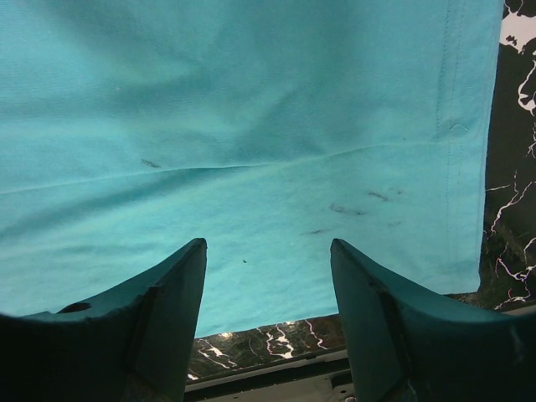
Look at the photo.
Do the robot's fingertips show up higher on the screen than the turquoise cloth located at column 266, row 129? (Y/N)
N

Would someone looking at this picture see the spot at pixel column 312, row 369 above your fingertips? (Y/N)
N

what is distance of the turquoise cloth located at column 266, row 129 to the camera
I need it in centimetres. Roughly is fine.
18 cm

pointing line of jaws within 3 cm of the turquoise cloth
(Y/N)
Y

